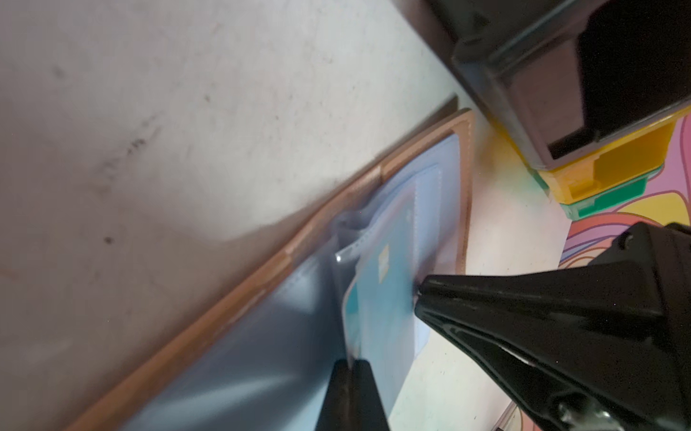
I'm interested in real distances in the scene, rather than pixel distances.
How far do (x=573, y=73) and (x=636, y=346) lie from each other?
3.24 inches

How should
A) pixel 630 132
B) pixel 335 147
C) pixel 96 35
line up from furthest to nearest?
pixel 630 132 > pixel 335 147 > pixel 96 35

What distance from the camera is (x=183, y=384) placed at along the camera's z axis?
0.067 meters

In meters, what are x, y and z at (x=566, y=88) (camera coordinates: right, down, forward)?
(0.072, -0.039, 0.101)

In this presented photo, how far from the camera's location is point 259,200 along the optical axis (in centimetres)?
7.5

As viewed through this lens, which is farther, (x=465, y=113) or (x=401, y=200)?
(x=465, y=113)

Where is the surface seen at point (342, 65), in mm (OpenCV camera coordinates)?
(-1, -36, 80)

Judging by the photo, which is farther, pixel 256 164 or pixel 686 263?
pixel 686 263

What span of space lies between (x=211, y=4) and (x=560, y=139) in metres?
0.142

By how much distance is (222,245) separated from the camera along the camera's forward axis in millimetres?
72

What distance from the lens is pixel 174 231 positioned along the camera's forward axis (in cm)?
6.3

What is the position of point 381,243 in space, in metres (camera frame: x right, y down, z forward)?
(0.011, 0.008, 0.100)

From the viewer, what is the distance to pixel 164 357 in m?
0.067

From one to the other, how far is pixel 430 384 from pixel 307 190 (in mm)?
181

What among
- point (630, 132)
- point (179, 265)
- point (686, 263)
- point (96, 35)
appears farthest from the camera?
point (630, 132)

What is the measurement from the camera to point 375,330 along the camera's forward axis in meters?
0.109

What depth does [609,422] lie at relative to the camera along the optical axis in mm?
111

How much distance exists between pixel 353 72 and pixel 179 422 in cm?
8.6

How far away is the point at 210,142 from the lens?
0.062m

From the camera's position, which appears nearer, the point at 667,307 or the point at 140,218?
the point at 140,218

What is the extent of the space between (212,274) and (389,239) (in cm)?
5.5

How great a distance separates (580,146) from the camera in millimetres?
145
